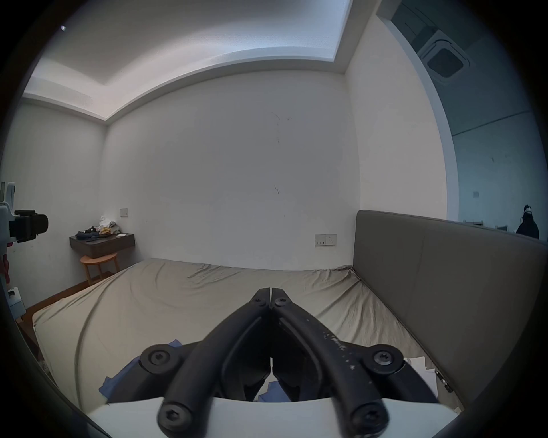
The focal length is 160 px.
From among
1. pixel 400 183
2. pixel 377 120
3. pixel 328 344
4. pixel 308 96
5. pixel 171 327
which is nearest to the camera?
pixel 328 344

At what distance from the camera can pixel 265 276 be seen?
1.174 metres

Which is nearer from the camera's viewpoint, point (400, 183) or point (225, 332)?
point (225, 332)

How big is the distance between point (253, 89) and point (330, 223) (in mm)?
1382

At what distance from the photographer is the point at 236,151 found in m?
1.239

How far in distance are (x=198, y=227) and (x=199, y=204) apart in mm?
200

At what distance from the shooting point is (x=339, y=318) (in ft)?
2.156

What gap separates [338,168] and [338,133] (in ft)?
1.009

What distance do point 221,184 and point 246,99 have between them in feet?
2.669

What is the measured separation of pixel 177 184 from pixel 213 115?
0.718m

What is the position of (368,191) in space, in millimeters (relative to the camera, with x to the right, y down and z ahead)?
(702, -209, 1064)

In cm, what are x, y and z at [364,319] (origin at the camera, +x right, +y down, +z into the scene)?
(43.7, 49.0, 61.1)

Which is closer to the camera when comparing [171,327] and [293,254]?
[171,327]

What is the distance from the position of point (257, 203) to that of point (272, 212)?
136 millimetres

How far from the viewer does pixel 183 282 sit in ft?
3.220

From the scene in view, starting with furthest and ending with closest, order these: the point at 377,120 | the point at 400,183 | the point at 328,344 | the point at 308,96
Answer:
the point at 308,96
the point at 377,120
the point at 400,183
the point at 328,344

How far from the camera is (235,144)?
1.233 m

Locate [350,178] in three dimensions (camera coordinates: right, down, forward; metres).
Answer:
(0.617, -0.328, 1.191)

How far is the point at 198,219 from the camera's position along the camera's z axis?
1313mm

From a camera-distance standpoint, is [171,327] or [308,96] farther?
[308,96]

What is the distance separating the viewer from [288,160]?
47.87 inches

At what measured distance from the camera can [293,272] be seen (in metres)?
1.239

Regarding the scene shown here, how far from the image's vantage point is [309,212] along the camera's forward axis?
4.079ft
